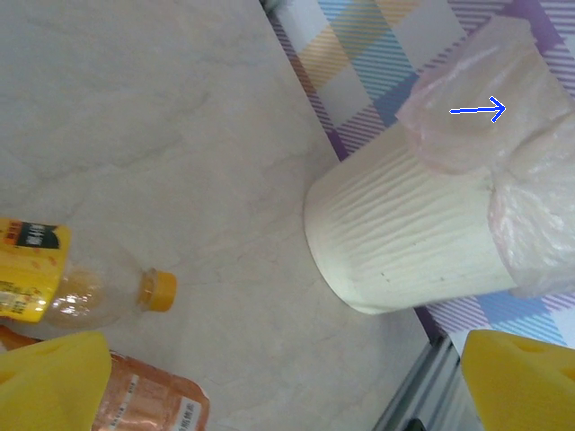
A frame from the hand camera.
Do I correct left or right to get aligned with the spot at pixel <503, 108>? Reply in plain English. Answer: Hmm, right.
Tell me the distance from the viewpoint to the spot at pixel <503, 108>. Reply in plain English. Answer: Approximately 29.1 centimeters.
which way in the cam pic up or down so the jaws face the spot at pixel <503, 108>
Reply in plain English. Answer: It's up.
